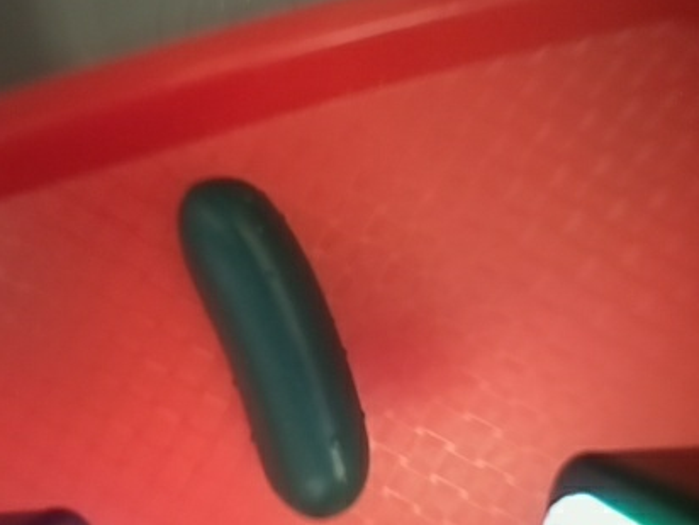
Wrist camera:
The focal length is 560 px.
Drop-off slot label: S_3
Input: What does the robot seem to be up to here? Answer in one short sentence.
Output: It seems to be reaching toward a dark green, pickle-shaped object, perhaps to pick it up.
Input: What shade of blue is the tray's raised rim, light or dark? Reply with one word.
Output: Red
Input: Give me the direct distance from the point at column 538, row 459 to the point at column 431, row 0. Report lengths in metres. Reply in plain English.
Output: Straight line: 0.098 meters.
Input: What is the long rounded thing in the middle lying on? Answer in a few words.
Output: a red textured tray
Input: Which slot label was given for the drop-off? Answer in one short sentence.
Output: The drop-off slot label is S_3.
Input: If I'm looking through this camera, how far away is the point at column 431, row 0 in metres? Reply in plain English.
Output: 0.112 meters, roughly.
Input: Distance of the point at column 331, row 14 relative to the point at column 547, row 452 in metres? Reply in plain English.
Output: Around 0.102 meters, point to point.
Input: Compute the norm of the vector from the point at column 379, row 203 to the pickle seen at column 274, row 342. Report lengths in metres. Reply in plain English.
Output: I'd say 0.039 meters.
